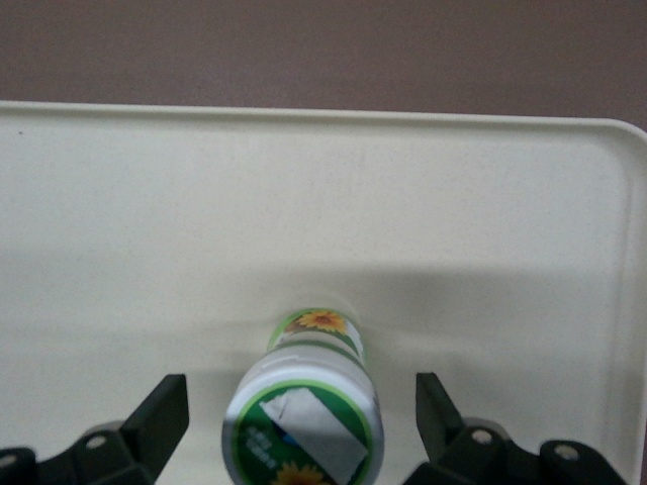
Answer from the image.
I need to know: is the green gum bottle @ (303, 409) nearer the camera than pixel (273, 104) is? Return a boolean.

True

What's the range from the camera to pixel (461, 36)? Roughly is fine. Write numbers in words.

Twenty centimetres

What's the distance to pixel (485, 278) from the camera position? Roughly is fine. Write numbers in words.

Twenty-one centimetres

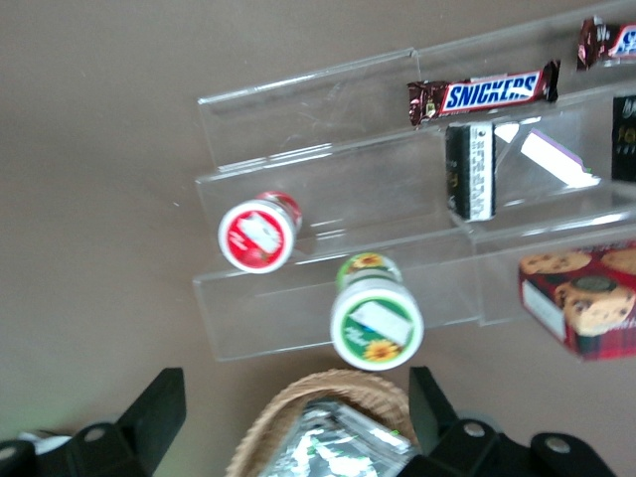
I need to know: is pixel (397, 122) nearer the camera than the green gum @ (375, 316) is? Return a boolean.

False

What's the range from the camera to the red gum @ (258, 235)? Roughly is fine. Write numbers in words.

Twenty-nine centimetres

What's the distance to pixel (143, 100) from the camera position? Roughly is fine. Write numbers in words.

Forty-three centimetres

